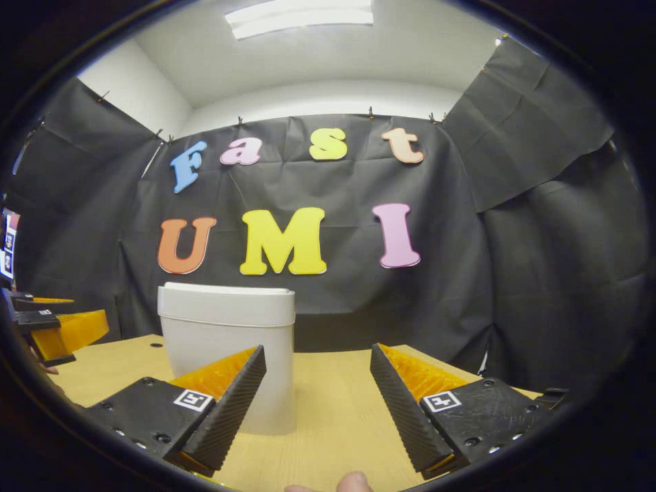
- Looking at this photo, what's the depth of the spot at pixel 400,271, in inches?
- 32.8 inches.
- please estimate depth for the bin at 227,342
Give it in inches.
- 9.0 inches.
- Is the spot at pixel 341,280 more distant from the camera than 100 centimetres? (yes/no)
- No.
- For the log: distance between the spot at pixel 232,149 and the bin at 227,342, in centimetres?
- 117.8 centimetres.
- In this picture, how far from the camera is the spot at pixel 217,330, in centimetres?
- 22.9 centimetres.
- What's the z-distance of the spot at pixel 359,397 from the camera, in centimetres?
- 39.0 centimetres.
